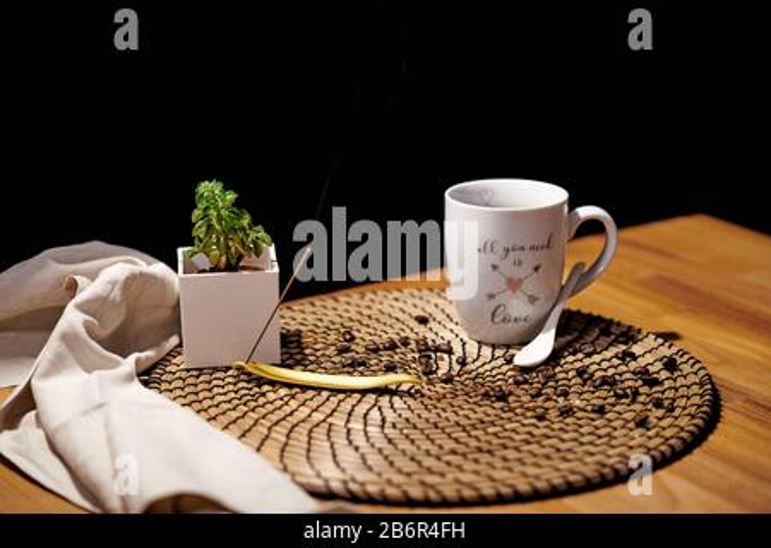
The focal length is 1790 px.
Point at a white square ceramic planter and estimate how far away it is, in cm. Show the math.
Location: (228, 312)
Endpoints: (182, 326), (276, 300)
Apparent span = √((276 - 182)² + (326 - 300)²) = 98 px
True span ≈ 6.5 cm
Distance from the camera = focal length · true span / apparent span = 1790 · 6.5 / 98 = 118.7 cm
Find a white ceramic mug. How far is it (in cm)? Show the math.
Location: (513, 254)
Endpoints: (477, 339), (542, 184)
Apparent span = √((542 - 477)² + (339 - 184)²) = 168 px
True span ≈ 11.5 cm
Distance from the camera = focal length · true span / apparent span = 1790 · 11.5 / 168 = 122.5 cm
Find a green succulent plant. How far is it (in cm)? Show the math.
Location: (223, 228)
Endpoints: (199, 184), (240, 261)
Apparent span = √((240 - 199)² + (261 - 184)²) = 87 px
True span ≈ 5.8 cm
Distance from the camera = focal length · true span / apparent span = 1790 · 5.8 / 87 = 119.3 cm
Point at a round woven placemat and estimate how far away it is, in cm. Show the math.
Location: (453, 403)
Endpoints: (149, 387), (710, 413)
Apparent span = √((710 - 149)² + (413 - 387)²) = 562 px
True span ≈ 35.7 cm
Distance from the camera = focal length · true span / apparent span = 1790 · 35.7 / 562 = 113.7 cm
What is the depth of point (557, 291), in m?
1.240
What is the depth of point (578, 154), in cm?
182.4
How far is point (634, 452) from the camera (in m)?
1.083
